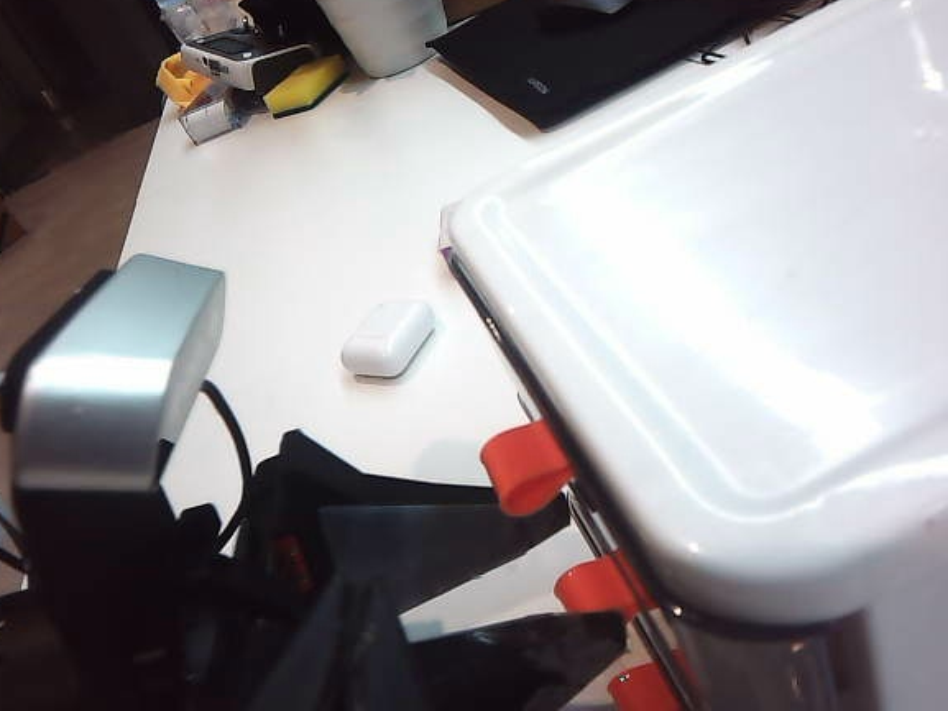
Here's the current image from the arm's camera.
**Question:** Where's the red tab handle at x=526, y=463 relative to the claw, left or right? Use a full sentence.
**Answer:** To bring the tool in line with the red tab handle at x=526, y=463, nudge it right.

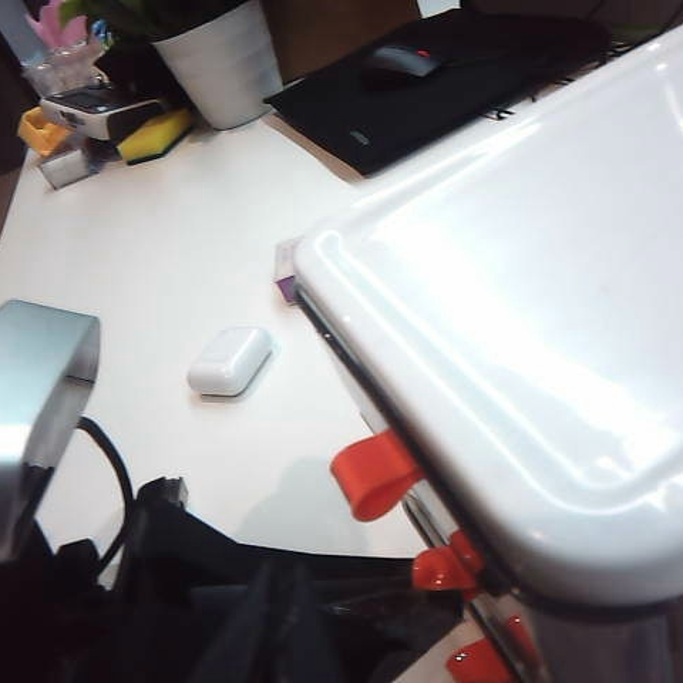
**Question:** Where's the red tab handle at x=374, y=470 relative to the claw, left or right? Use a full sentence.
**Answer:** To bring the tool in line with the red tab handle at x=374, y=470, nudge it right.

